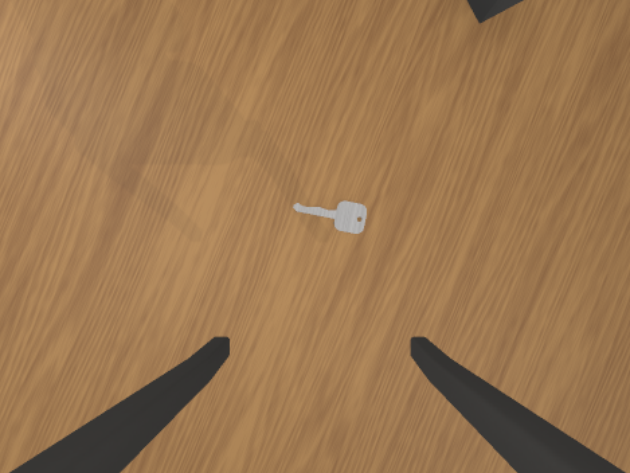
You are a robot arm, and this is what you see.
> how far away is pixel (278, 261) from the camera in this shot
approximately 22.2 cm
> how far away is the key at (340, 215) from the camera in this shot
approximately 21.6 cm
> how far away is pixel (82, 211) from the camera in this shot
approximately 22.4 cm
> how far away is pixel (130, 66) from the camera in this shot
approximately 22.2 cm
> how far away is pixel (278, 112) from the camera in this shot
approximately 22.0 cm
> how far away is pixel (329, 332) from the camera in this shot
approximately 22.2 cm
